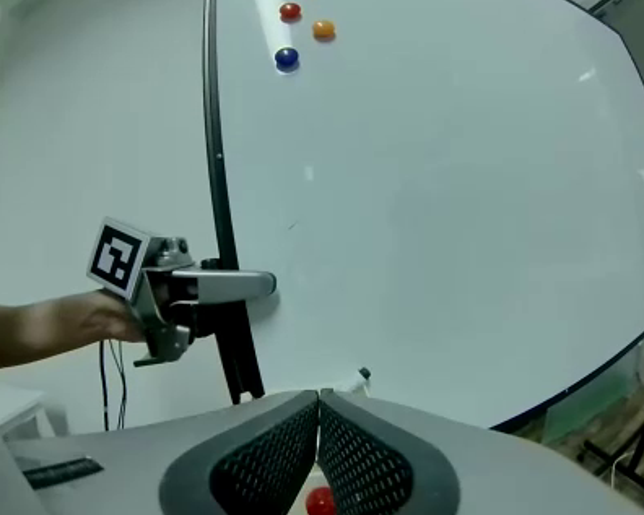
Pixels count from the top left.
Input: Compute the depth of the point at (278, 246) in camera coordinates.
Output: 274 mm
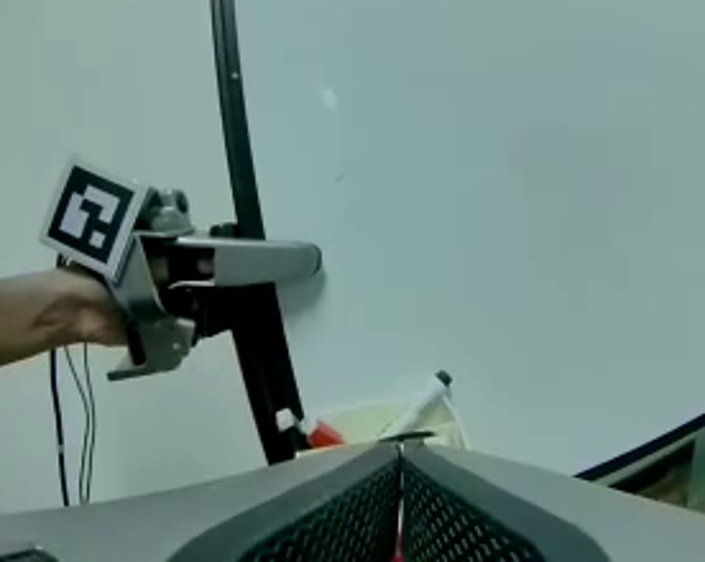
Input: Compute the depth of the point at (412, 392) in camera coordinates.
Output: 327 mm
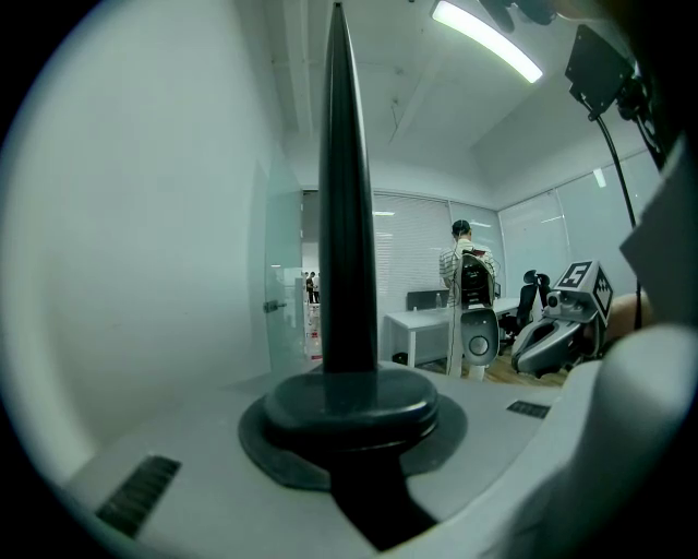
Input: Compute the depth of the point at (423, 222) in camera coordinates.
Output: 1770 mm
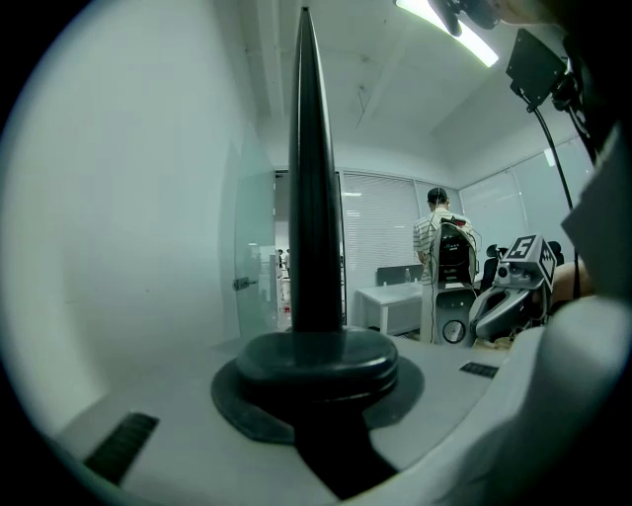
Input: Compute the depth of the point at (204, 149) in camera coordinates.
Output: 593 mm
